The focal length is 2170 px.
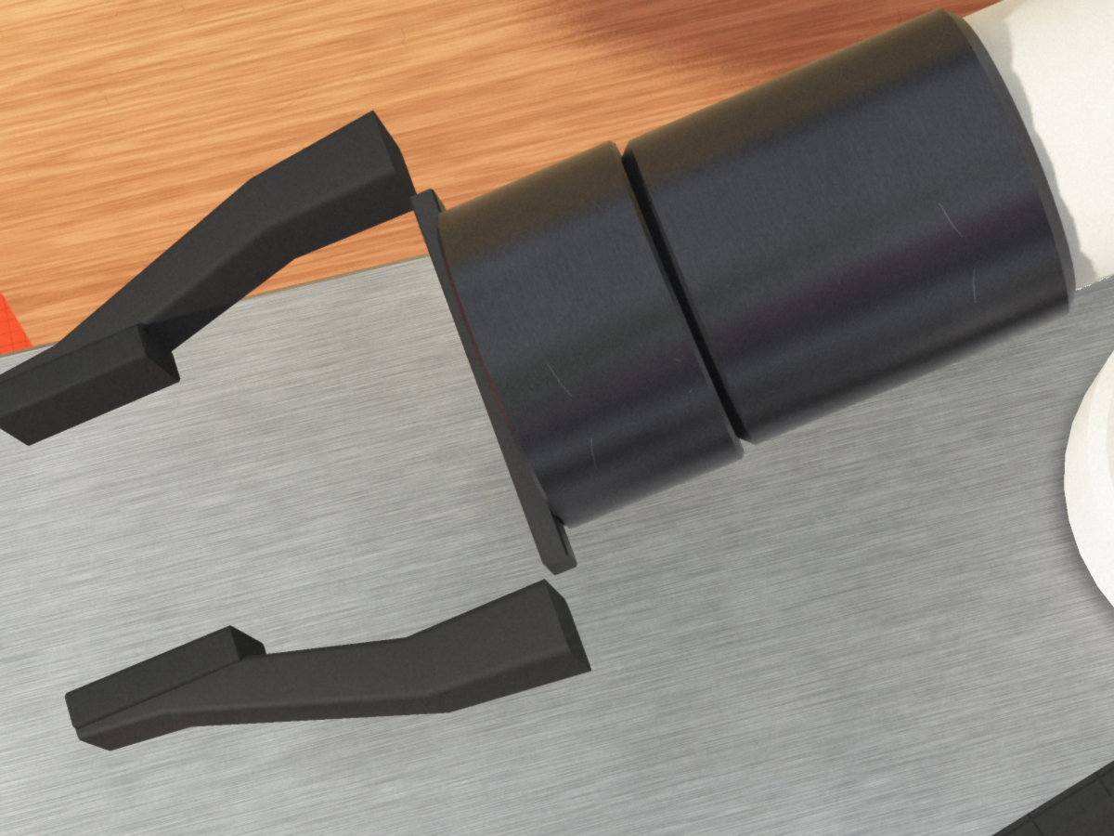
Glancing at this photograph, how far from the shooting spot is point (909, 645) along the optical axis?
1.909ft

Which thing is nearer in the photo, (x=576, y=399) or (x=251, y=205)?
(x=576, y=399)

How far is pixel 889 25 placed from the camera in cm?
101.2

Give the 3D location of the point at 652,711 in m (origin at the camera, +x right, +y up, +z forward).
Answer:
(0.025, -0.078, 0.575)

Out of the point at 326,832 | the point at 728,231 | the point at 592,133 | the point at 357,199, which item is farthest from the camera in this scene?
the point at 592,133

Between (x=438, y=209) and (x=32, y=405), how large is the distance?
4.05 inches

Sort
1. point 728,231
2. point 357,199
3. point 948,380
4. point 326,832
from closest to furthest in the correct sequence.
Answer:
point 728,231, point 357,199, point 326,832, point 948,380

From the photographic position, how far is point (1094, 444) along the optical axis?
56.7 centimetres

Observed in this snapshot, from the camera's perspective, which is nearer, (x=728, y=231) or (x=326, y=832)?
(x=728, y=231)

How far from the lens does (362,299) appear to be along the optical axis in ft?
2.021

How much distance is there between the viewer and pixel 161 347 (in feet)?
1.661

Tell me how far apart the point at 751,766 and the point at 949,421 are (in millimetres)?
113

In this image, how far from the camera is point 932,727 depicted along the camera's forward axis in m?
0.574

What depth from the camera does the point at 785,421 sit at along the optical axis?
465 mm

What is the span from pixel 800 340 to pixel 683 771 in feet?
0.540

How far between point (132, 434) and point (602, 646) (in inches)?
5.64

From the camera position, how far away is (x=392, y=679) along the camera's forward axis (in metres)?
0.458

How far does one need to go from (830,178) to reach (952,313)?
3.8 centimetres

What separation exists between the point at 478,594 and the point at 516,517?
24 millimetres

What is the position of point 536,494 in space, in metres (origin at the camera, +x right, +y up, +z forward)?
(-0.005, -0.017, 0.469)

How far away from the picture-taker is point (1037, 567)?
0.589 m

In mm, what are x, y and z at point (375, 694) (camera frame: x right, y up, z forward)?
(-38, -58, 458)
